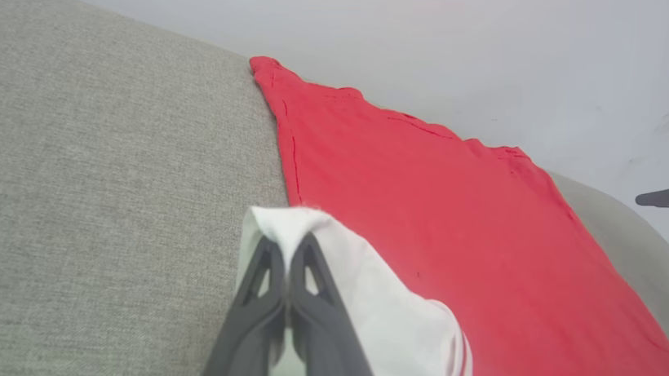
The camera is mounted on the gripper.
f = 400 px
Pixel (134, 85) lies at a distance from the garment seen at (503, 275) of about 279 millimetres.
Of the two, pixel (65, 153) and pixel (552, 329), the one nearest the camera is pixel (65, 153).
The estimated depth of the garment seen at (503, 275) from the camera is 281 millimetres.
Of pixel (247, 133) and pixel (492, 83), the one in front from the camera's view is pixel (247, 133).
